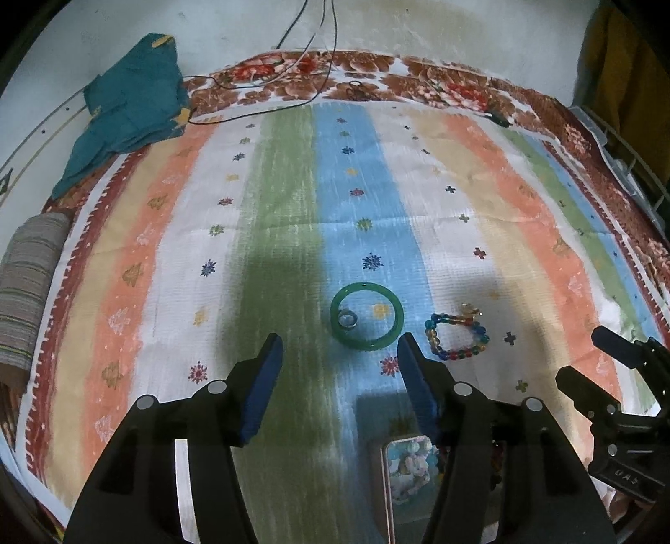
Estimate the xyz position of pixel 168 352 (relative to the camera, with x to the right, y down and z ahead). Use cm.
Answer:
(-17.7, 7.9, 21.5)

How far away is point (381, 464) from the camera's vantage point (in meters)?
0.133

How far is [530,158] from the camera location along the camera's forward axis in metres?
0.467

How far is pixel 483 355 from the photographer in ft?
0.754

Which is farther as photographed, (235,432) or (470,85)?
(470,85)

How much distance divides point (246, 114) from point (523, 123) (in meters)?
0.845

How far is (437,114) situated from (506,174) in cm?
25.6

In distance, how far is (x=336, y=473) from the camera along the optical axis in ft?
0.553

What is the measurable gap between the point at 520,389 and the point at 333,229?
28.7 centimetres

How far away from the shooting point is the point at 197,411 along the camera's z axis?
64 mm

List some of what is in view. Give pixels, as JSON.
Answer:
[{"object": "small silver ring", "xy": [348, 320]}, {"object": "rolled striped cloth", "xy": [29, 289]}, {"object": "yellow garment", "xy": [620, 55]}, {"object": "teal garment", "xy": [130, 101]}, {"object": "multicoloured bead bracelet", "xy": [455, 337]}]

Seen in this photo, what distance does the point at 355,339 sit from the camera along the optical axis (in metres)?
0.240

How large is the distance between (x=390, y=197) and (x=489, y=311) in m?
0.199

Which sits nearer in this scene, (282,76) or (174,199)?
(174,199)

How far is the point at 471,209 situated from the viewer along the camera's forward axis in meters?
0.335

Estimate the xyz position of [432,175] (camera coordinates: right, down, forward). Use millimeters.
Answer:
(149, -163, 373)

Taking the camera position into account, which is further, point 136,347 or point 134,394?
point 136,347

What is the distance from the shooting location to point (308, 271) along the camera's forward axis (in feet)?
0.910
